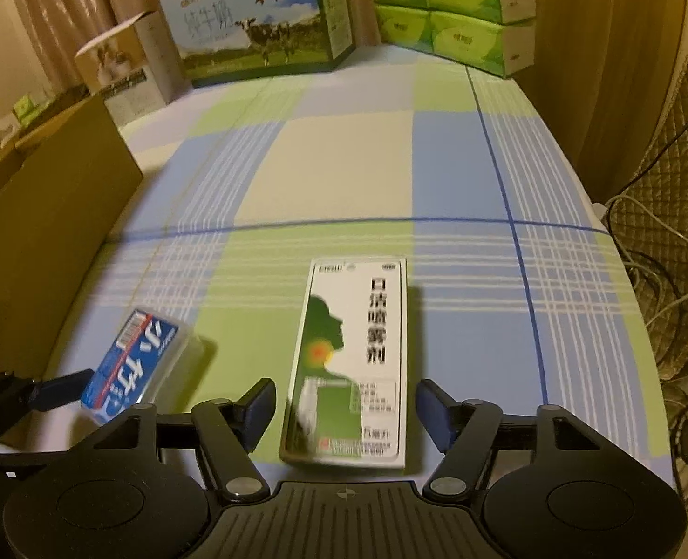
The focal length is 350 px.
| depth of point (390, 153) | 31 centimetres |
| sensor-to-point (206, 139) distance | 39 centimetres |
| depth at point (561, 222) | 23 centimetres |
